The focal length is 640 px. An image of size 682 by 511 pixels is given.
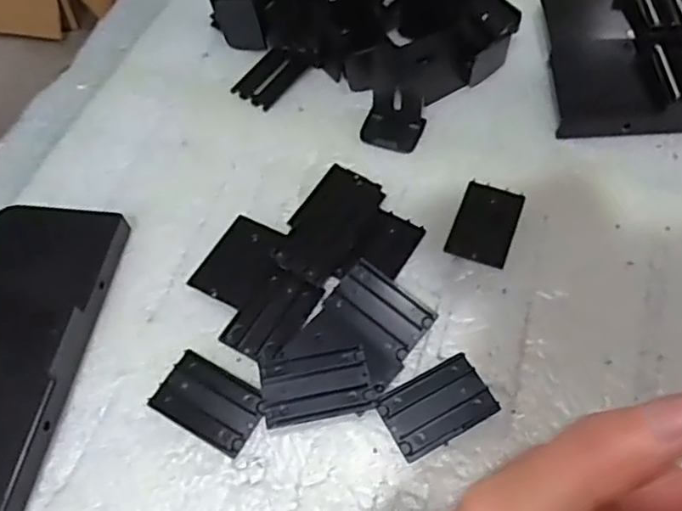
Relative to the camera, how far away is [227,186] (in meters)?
0.410

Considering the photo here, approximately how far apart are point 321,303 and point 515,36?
259mm

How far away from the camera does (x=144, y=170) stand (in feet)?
1.370

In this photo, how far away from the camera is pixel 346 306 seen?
1.170 ft

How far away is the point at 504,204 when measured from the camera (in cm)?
39.4

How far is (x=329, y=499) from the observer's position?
30.9 cm

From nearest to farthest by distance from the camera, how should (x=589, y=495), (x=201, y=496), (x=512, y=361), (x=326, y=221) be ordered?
(x=589, y=495)
(x=201, y=496)
(x=512, y=361)
(x=326, y=221)

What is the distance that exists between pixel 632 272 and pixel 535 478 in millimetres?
257

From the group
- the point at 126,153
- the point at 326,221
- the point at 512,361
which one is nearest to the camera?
the point at 512,361

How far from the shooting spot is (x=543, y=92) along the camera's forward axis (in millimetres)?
440

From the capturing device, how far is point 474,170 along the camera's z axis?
1.341 feet

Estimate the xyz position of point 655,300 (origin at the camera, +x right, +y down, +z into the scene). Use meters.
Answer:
(0.175, 0.025, 0.357)

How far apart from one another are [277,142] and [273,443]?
0.655 feet

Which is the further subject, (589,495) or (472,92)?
(472,92)

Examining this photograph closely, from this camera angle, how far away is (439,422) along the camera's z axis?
12.77 inches

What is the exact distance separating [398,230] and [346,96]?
0.379 feet

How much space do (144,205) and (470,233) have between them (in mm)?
201

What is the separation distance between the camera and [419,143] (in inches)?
16.64

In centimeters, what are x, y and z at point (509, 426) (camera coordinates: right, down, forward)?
(8.5, 8.7, 32.5)

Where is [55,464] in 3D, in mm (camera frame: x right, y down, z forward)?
(-142, 104, 322)

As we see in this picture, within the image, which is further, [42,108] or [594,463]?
[42,108]

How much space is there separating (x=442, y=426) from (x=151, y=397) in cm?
15.0

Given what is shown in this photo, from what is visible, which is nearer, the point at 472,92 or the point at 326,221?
the point at 326,221
